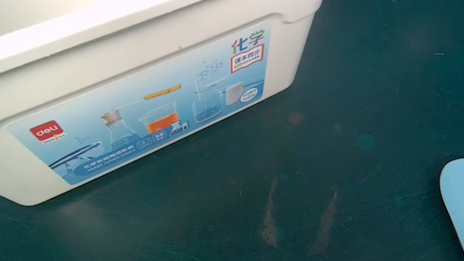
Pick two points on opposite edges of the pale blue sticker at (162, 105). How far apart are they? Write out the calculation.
True span ≈ 18.0 cm
Edges: (36, 156), (266, 64)
Span in pixels = √((266 - 36)² + (156 - 64)²) = 248 px
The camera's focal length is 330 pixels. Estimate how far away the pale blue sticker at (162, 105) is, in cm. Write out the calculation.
Depth = focal length · true span / span in pixels = 330 · 18.0 / 248 = 24.0 cm
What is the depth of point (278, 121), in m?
0.330
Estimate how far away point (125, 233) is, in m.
0.272
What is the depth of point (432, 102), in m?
0.341
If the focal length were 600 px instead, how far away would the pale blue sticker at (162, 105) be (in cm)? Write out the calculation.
Depth = focal length · true span / span in pixels = 600 · 18.0 / 248 = 43.5 cm
